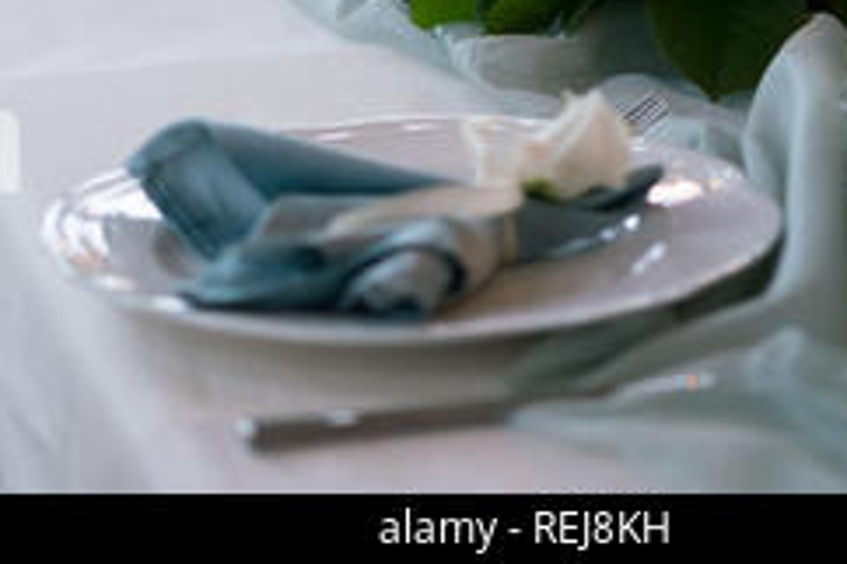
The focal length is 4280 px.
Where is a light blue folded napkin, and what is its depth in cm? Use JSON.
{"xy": [348, 225], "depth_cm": 157.8}
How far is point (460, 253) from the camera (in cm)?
155.6
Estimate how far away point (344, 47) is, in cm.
198.6
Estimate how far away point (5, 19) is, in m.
2.047
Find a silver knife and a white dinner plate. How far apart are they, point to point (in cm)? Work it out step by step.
Silver knife: pixel (386, 422), depth ≈ 150.9 cm
White dinner plate: pixel (512, 303), depth ≈ 156.9 cm
Difference across the image ≈ 5.6 cm
Depth difference = 156.9 - 150.9 = 6.0 cm
Distance = √(difference across the image² + depth difference²) = √(5.6² + 6.0²) = 8.2 cm
